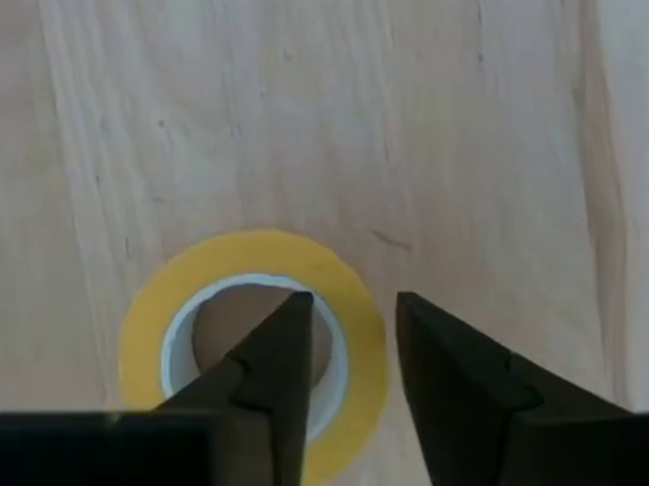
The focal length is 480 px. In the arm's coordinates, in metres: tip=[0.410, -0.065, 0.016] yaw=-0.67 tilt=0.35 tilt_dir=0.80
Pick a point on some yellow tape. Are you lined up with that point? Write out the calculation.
Yellow tape: at (271, 251)
Going straight down, the gripper lands at: (350, 307)
Offset right in the image ≈ -0.018 m
Offset up in the image ≈ 0.014 m
Image right, in the arm's axes = (cos(yaw), sin(yaw)) = (cos(-0.67), sin(-0.67)) = (0.784, -0.621)
Image up, in the arm's axes = (-sin(yaw), cos(yaw)) = (0.621, 0.784)
Move = offset right · image right + offset up · image up = -0.018 · (0.784, -0.621) + 0.014 · (0.621, 0.784) = (-0.005, 0.022) m
New position = tip + move = (0.410, -0.065) + (-0.005, 0.022) = (0.405, -0.043) m
Distance to move = √((-0.005)² + 0.022²) = 0.023 m
Lined up (within 0.02 m)? 0.023 ≥ 0.02, so no
